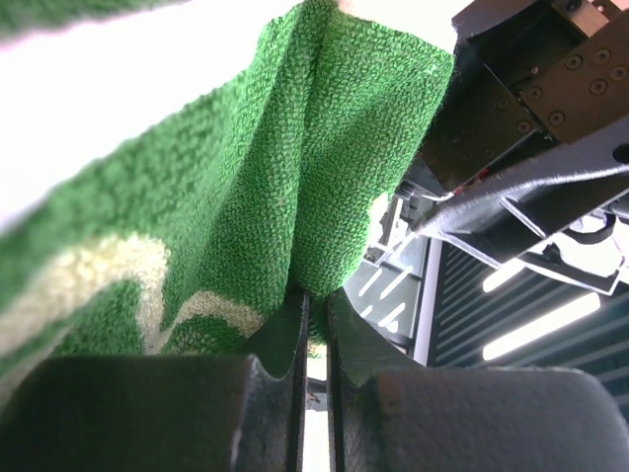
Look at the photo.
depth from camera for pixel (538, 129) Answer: 17.4cm
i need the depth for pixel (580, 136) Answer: 16.3cm
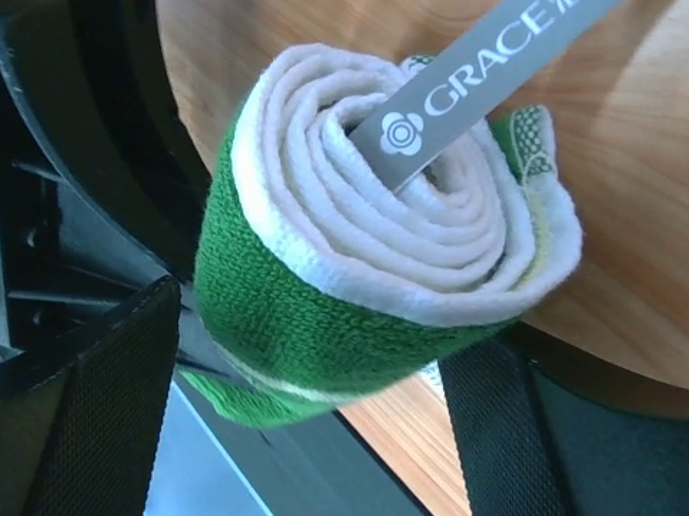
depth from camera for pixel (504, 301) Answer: 9.0cm
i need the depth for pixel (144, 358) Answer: 11.8cm
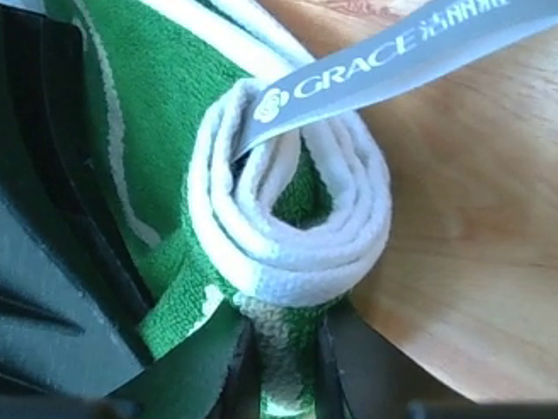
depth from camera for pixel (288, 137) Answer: 13.1cm
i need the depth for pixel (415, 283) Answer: 15.2cm
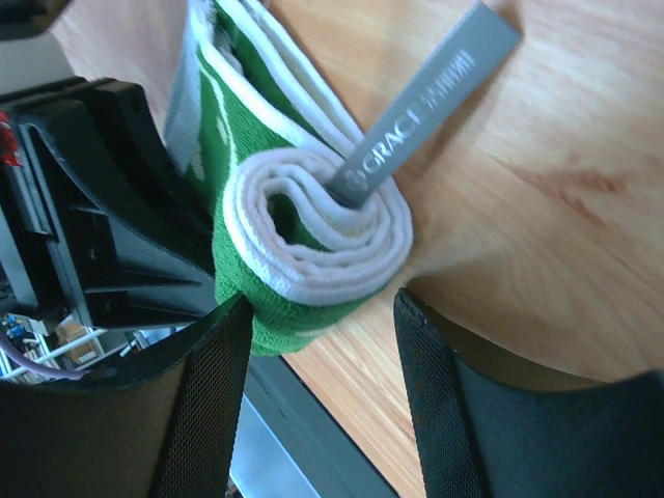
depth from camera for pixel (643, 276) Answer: 8.4cm
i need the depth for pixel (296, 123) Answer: 13.1cm
